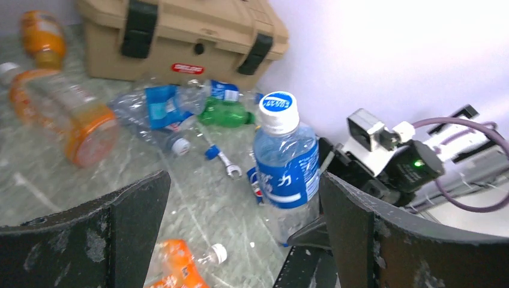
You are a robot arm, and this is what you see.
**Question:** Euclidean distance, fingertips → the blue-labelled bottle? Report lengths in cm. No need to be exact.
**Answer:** 8 cm

